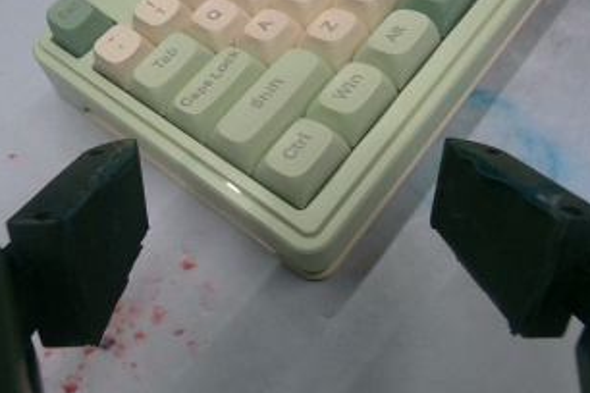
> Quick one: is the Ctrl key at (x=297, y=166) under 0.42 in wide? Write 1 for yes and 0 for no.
0
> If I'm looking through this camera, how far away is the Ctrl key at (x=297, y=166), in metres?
It's about 0.109 m away.
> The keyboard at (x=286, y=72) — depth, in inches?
The depth is 4.9 in.
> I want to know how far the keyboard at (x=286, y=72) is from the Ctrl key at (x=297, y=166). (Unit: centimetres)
3.2 cm or so.
